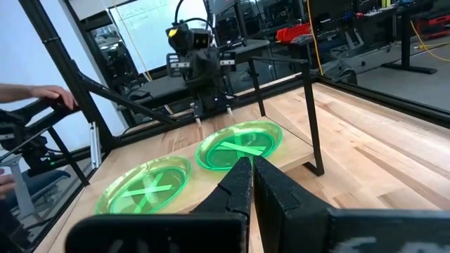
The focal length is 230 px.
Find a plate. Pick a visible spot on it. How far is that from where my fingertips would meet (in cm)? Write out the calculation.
Where the fingertips would meet: at (250, 166), depth ≈ 10.9 cm
Plate: at (145, 189), depth ≈ 38.1 cm
Ahead = object depth - fingertip depth = 38.1 - 10.9 = 27.2 cm
Right of the fingertips ≈ -14.9 cm
Down from the fingertips ≈ 8.5 cm
Straight-line distance = √(ahead² + right² + down²) = √(27.2² + (-14.9)² + 8.5²) = 32.2 cm
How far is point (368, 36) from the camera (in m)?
3.289
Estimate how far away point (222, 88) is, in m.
0.768
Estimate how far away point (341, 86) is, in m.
0.650
